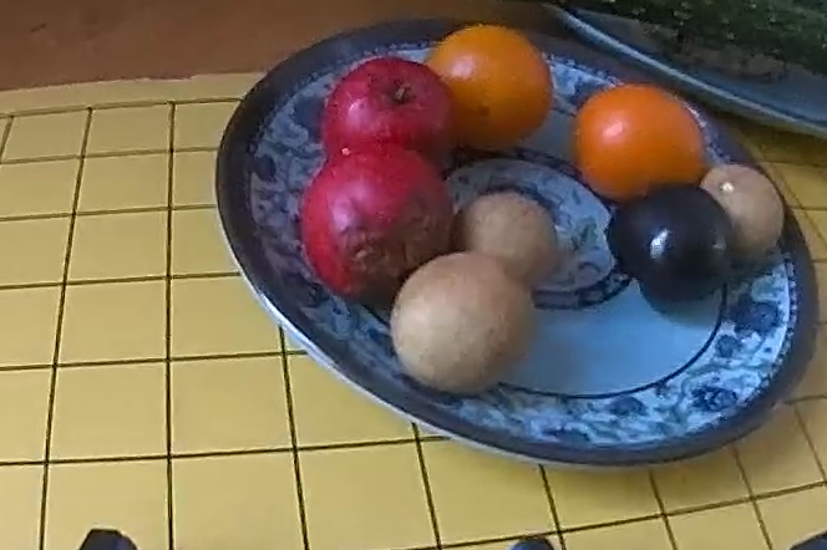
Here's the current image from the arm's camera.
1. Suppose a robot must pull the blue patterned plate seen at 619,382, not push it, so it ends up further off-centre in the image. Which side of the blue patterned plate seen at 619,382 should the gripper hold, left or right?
Right
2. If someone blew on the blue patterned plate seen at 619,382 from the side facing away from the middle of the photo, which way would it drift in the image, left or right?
Left
